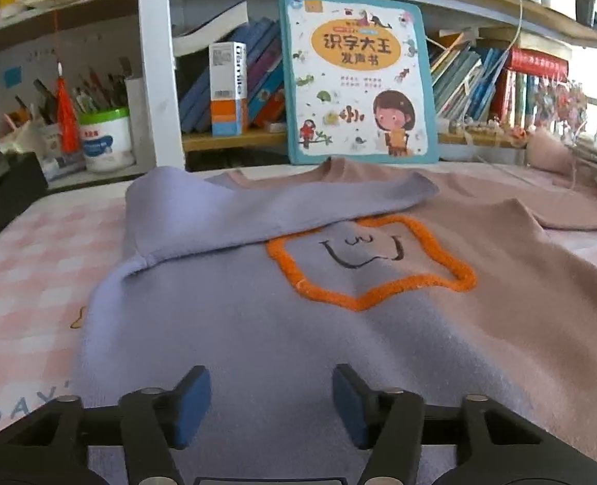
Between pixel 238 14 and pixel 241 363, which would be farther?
pixel 238 14

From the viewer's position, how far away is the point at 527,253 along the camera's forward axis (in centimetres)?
28.3

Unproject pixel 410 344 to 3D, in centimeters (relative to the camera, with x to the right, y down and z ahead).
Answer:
(5.6, 4.9, 18.1)

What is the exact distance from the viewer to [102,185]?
0.49 meters

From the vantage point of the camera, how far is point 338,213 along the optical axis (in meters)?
0.33

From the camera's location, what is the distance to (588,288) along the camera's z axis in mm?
235

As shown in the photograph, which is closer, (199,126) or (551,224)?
(551,224)

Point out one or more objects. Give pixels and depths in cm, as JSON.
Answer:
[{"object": "white tub", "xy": [105, 139], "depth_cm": 52.4}, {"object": "two-tone sweater", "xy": [323, 316], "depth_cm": 20.9}]

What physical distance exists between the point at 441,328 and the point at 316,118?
0.42m

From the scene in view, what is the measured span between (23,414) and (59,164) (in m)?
0.54

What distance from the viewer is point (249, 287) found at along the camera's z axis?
0.781 feet

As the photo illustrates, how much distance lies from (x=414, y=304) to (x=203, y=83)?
0.47 meters

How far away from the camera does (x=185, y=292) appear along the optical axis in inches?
9.15

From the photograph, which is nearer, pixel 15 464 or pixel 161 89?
pixel 15 464

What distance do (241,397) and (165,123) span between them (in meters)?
0.43

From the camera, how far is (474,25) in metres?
0.70

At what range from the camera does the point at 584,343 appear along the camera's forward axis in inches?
6.95

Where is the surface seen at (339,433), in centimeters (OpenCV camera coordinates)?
(1.7, 7.5, 14.0)
